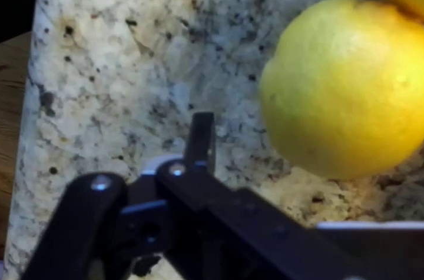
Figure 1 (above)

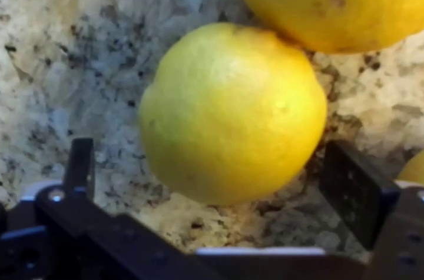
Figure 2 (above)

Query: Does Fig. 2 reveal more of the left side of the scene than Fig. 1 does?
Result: no
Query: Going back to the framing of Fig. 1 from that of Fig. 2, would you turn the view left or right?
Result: left
